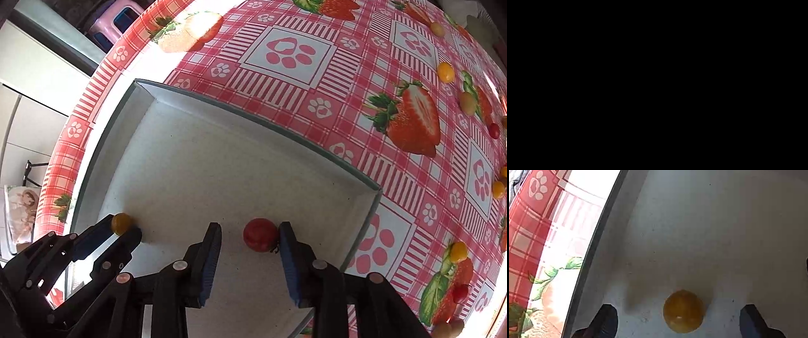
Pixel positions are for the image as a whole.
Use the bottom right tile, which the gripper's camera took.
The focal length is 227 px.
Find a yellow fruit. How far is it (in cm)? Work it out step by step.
Location: (684, 311)
Edge pixels: (668, 327), (698, 297)
Size in the image = sqrt((698 - 668)**2 + (327 - 297)**2) = 42 px
True size ~ 2.3 cm
Depth = focal length * true size / size in the image = 227 * 2.3 / 42 = 12.4 cm
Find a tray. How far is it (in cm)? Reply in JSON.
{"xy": [768, 219], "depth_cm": 14.7}
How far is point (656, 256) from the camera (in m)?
0.145
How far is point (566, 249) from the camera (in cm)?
14.2
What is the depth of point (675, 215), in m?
0.153
